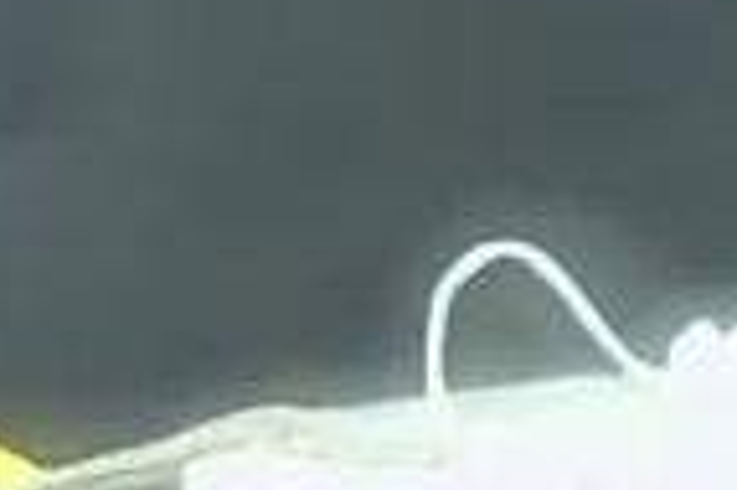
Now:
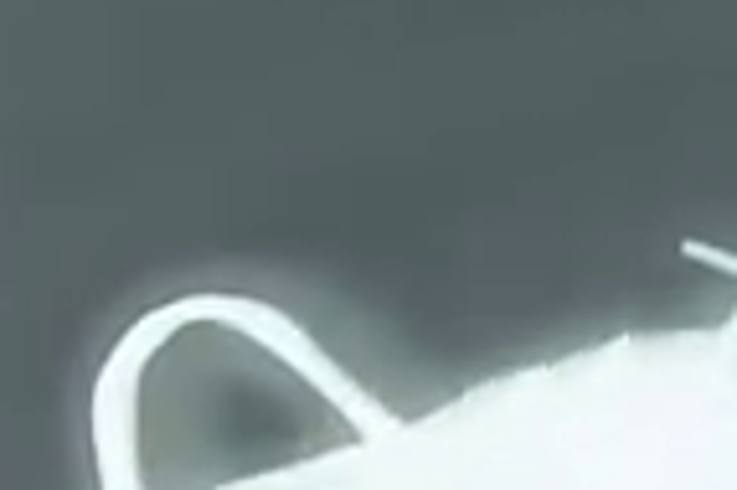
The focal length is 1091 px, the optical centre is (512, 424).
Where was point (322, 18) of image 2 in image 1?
[536, 114]
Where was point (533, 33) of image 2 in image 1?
[688, 153]
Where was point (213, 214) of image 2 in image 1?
[435, 237]
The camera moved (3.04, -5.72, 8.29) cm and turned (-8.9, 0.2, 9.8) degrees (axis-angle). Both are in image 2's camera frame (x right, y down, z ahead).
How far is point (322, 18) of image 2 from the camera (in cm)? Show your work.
Same point in image 1: (536, 114)
Lens distortion: too large to triangulate
Depth by eye ≈ 24.8 cm
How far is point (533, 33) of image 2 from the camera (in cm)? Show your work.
Same point in image 1: (688, 153)
Lens distortion: too large to triangulate
Depth by eye ≈ 24.2 cm
